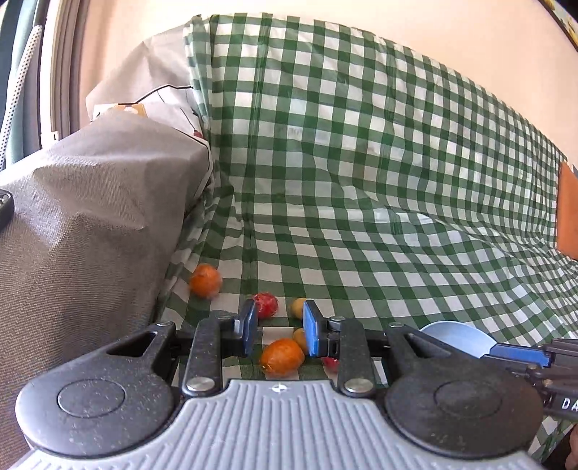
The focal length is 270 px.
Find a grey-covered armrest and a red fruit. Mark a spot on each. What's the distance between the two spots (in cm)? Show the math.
Grey-covered armrest: pixel (83, 224), depth ~ 13.7 cm
Red fruit: pixel (265, 304), depth ~ 27.8 cm
Gap across the image ~ 13.4 cm
Depth gap = 27.8 - 13.7 = 14.1 cm
Total distance = sqrt(gap across the image**2 + depth gap**2) = sqrt(13.4**2 + 14.1**2) = 19.5 cm
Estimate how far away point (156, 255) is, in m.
0.23
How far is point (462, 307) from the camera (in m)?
0.36
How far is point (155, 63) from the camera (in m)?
0.43
